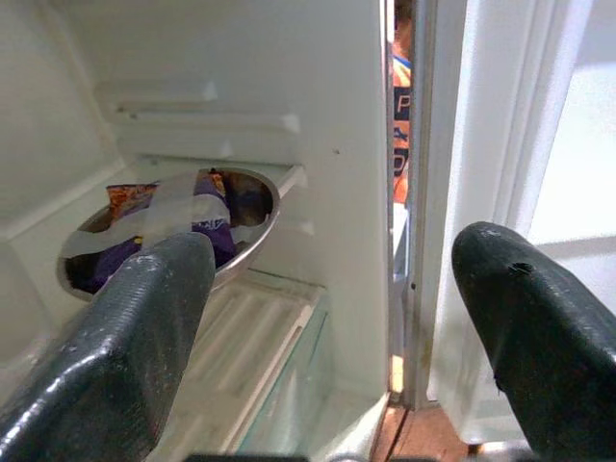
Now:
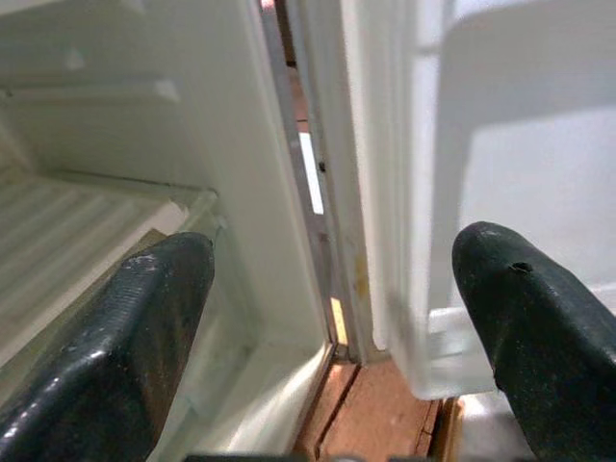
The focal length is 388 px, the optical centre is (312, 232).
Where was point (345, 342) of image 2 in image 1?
[399, 390]
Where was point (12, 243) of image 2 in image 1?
[204, 332]
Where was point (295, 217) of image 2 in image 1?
[385, 311]
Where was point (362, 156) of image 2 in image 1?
[445, 287]
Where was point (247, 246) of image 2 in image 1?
[341, 324]
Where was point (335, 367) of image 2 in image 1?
[389, 410]
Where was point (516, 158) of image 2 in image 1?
hidden
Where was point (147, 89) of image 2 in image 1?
[295, 227]
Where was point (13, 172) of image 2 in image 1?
hidden
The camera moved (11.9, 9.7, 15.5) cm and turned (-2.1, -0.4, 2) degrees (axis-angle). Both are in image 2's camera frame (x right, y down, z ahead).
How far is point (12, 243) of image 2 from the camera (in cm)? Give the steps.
In image 1: (204, 332)
Lens distortion: small
Corrected for the turn = (204, 332) rotated by (2.1, 0.4, -2) degrees = (211, 320)
Disparity in x = 211 − 12 = 199 px
Pixels from centre = 211 − 312 = -101 px
Depth = (focal length × move right − pixels from centre × move ahead) ÷ disparity = (388 × 11.9 − (-101) × 15.5) ÷ 199 = (4617.2 − (-1565.5)) ÷ 199 = 6182.7 ÷ 199 = 31.1 cm
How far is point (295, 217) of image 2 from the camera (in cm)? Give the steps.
In image 1: (385, 311)
Lens distortion: small
Corrected for the turn = (385, 311) rotated by (2.1, 0.4, -2) degrees = (390, 294)
Disparity in x = 390 − 295 = 95 px
Pixels from centre = 390 − 312 = 78 px
Depth = (focal length × move right − pixels from centre × move ahead) ÷ disparity = (388 × 11.9 − 78 × 15.5) ÷ 95 = (4617.2 − 1209) ÷ 95 = 3408.2 ÷ 95 = 35.9 cm
